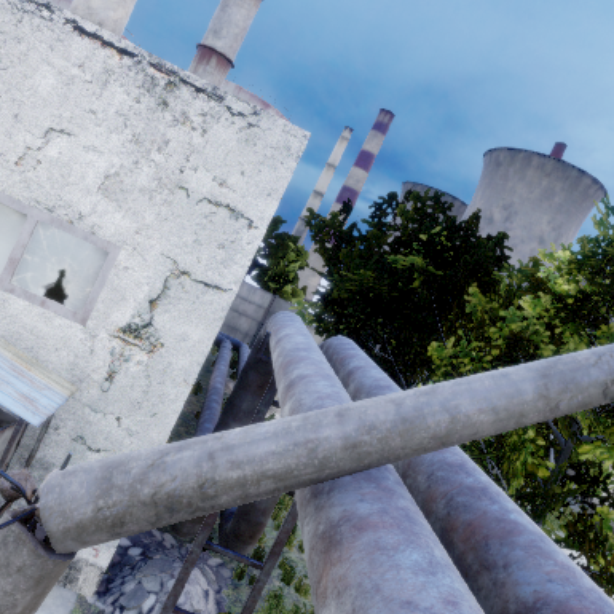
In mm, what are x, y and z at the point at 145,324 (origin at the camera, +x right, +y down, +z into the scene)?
(-2471, 244, 7786)

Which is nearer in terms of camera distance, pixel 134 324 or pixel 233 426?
pixel 134 324

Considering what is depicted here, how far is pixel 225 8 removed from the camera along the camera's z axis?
68.7 metres

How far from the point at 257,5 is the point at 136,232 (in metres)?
76.2

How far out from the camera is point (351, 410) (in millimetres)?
2482

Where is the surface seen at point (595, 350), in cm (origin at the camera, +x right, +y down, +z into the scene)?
(145, 21, 262)

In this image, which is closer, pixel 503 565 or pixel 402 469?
pixel 503 565

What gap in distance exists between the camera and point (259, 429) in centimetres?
246

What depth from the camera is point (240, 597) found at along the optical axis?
9.96 metres

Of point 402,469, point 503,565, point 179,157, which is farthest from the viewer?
point 179,157

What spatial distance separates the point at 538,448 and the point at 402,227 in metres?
10.7

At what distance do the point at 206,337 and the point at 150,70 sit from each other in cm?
408

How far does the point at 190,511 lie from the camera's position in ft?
7.74

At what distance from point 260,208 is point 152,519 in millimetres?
5939

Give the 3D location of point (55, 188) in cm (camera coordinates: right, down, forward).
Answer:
(-374, -177, 737)

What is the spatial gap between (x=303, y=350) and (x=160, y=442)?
3973 millimetres

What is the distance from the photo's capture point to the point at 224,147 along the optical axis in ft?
24.8

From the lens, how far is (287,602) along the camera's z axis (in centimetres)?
1051

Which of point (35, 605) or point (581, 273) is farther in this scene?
point (581, 273)

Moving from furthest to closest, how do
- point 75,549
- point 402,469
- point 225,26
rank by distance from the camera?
point 225,26
point 402,469
point 75,549

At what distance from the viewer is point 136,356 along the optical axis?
25.7 ft

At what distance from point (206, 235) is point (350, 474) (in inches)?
229

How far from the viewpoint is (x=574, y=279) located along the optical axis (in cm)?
825
